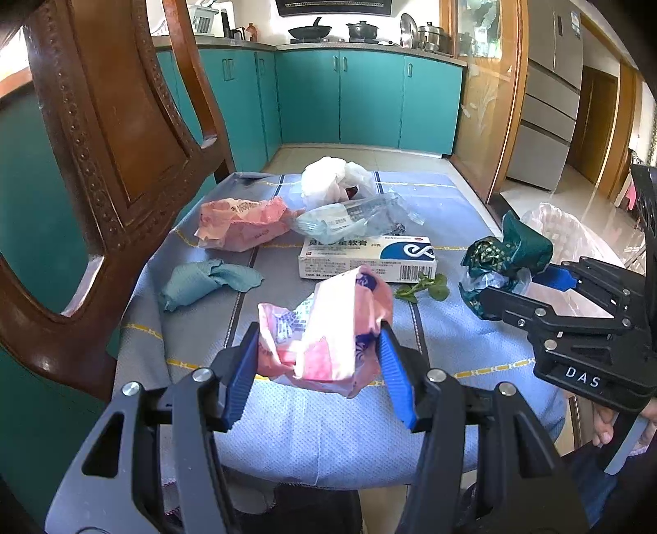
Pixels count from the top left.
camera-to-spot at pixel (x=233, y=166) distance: 15.6 inches
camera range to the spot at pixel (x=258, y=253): 11.3 inches
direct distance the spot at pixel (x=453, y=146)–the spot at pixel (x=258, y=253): 73.7 inches
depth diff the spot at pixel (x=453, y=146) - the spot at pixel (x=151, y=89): 53.2 inches
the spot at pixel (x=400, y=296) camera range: 9.0 inches
